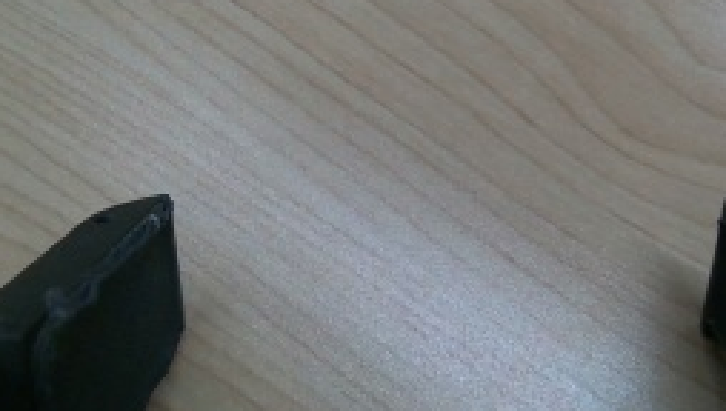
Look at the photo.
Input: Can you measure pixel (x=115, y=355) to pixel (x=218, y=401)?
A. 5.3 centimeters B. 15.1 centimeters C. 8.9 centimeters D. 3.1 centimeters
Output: D
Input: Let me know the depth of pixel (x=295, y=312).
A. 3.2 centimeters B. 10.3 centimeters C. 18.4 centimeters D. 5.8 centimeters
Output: B
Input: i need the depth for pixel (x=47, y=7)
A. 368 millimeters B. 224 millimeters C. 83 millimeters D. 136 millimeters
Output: D
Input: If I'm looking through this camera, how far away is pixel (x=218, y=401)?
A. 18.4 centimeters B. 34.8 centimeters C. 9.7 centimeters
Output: C
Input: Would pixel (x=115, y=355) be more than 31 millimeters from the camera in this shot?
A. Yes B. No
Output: A
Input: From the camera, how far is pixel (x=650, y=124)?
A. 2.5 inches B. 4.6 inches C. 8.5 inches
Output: B
